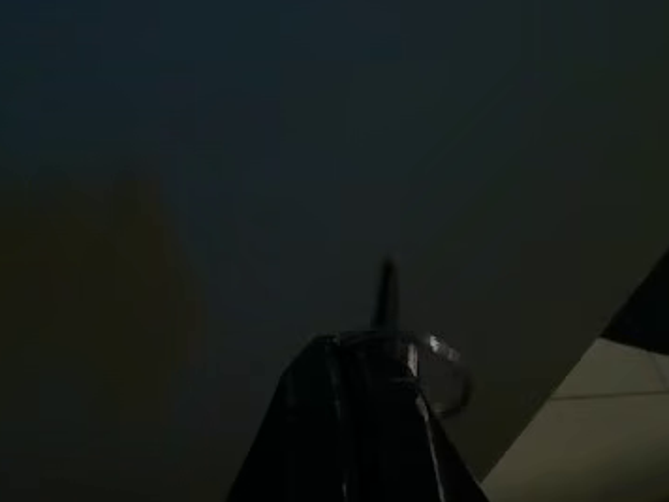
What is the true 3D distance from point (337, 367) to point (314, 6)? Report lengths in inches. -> 7.4 in
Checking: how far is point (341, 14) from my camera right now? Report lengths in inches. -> 10.3 in
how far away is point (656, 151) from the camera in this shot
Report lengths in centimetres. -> 36.8 cm
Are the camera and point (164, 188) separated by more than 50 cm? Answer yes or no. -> no
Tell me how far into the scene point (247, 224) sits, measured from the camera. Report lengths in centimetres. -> 32.1 cm
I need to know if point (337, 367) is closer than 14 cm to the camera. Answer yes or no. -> yes
